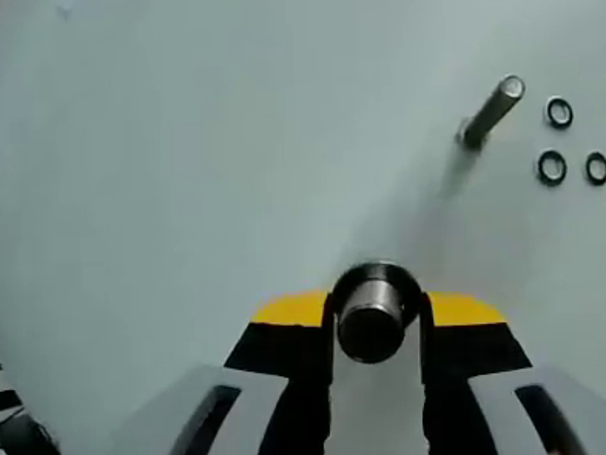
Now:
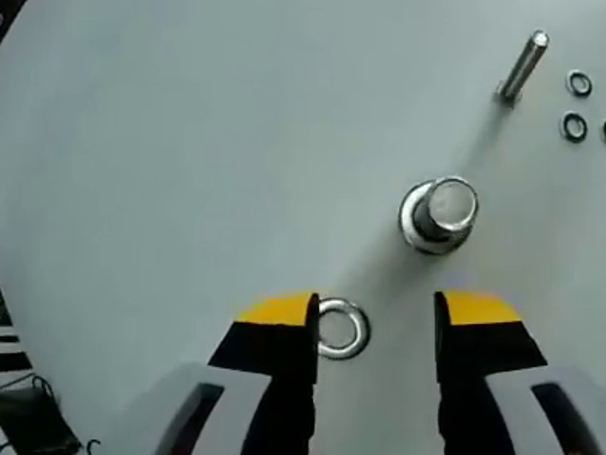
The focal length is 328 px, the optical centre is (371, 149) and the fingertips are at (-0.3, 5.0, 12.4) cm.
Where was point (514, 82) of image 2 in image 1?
[480, 128]
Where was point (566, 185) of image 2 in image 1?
[544, 227]
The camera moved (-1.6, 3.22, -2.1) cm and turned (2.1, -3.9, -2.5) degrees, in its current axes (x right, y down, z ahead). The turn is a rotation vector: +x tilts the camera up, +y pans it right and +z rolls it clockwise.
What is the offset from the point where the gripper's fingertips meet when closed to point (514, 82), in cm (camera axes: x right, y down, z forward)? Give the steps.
Same point in image 1: (480, 128)
Lens distortion: too large to triangulate
Estimated depth ≈ 16.1 cm
Right of the camera ≈ 7.6 cm
Down from the camera ≈ -3.6 cm
From the fingertips = (right, down, depth) - fingertips = (7.6, -3.6, 16.1) - (-0.3, 5.0, 12.4) = (7.9, -8.6, 3.7) cm
Between the fingers? no
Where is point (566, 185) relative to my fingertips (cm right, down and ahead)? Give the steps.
Same point in image 1: (544, 227)
Lens distortion: too large to triangulate
Estimated depth ≈ 16.5 cm
Right of the camera ≈ 11.3 cm
Down from the camera ≈ 2.1 cm
From the fingertips = (right, down, depth) - fingertips = (11.3, 2.1, 16.5) - (-0.3, 5.0, 12.4) = (11.6, -2.9, 4.1) cm
Between the fingers? no
